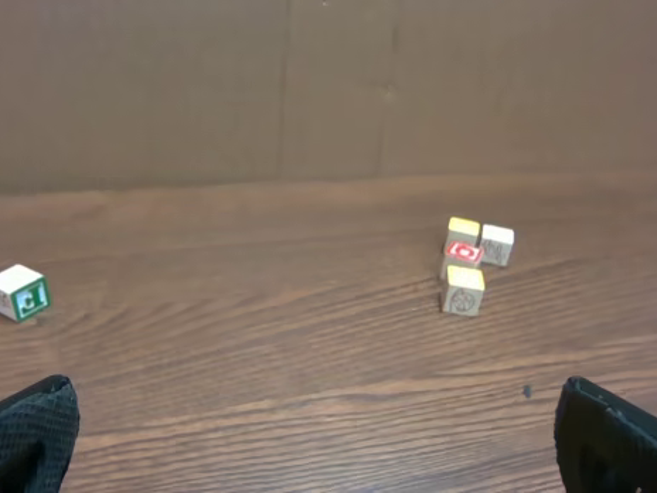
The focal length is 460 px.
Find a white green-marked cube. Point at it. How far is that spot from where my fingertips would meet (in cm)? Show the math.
Where the fingertips would meet: pixel (305, 401), depth ≈ 9.5 cm
White green-marked cube: pixel (17, 286), depth ≈ 34.6 cm
Ahead = object depth - fingertip depth = 34.6 - 9.5 = 25.1 cm
Right of the fingertips ≈ -22.0 cm
Down from the fingertips ≈ 0.3 cm
Total distance = √(ahead² + right² + down²) = √(25.1² + (-22.0)² + 0.3²) = 33.4 cm
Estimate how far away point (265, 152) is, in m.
0.61
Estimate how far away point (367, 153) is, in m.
0.65
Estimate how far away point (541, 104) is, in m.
0.69
